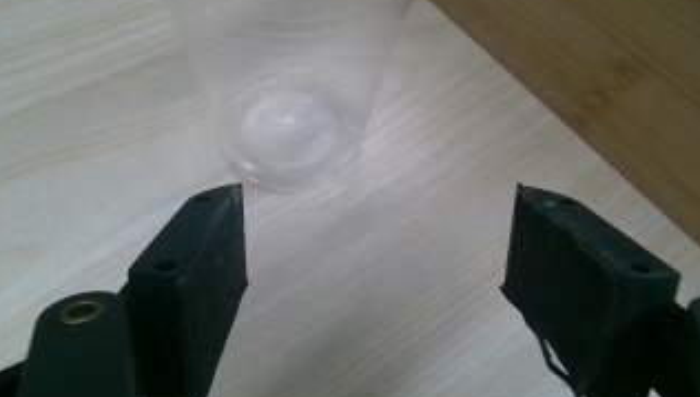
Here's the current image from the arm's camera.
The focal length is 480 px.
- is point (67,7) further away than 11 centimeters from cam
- Yes
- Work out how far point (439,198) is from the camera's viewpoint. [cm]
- 16.0 centimeters
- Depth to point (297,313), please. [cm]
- 13.7 centimeters
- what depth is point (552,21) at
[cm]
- 16.4 centimeters
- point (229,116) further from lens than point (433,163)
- No
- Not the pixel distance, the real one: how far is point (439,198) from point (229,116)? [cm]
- 7.3 centimeters
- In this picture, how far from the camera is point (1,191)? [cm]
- 14.7 centimeters
